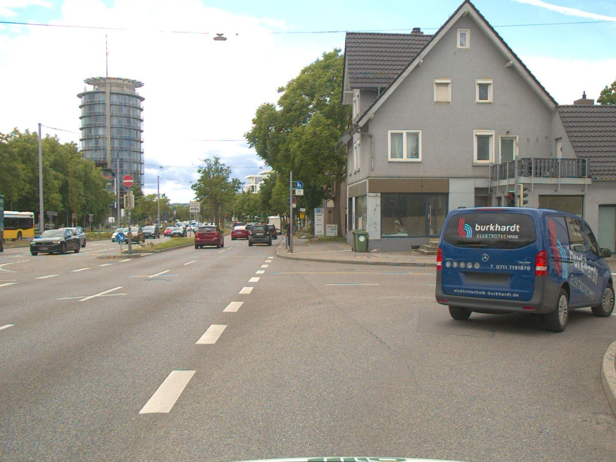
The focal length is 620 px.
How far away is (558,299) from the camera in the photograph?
9349mm

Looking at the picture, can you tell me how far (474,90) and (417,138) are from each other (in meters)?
3.67

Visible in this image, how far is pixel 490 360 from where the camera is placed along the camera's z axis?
7187 millimetres

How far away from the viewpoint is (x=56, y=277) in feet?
62.6

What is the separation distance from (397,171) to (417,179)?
42.6 inches

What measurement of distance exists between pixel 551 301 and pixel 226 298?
6.62m

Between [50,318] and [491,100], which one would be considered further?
[491,100]

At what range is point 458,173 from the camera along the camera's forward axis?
3129 cm

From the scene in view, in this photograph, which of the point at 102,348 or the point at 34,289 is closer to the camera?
the point at 102,348

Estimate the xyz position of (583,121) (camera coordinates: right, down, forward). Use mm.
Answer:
(13392, -5052, 29796)

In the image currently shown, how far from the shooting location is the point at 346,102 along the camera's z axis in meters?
38.9

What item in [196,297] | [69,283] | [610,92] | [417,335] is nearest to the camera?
[417,335]

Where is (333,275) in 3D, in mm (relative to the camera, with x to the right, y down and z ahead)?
(778, 1312, 19256)

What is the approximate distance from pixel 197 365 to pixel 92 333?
2.40m

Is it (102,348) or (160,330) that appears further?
(160,330)

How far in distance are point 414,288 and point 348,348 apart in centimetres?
875

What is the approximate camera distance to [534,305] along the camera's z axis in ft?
29.1

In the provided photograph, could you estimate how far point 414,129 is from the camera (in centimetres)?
3113

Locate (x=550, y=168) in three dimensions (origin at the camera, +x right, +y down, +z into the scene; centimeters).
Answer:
(1066, -261, 2701)

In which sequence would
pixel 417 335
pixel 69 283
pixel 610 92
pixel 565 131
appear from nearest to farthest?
pixel 417 335, pixel 69 283, pixel 565 131, pixel 610 92

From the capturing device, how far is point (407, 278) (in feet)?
62.0

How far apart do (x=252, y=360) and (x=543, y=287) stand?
14.7ft

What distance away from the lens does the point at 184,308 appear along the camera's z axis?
37.5 feet
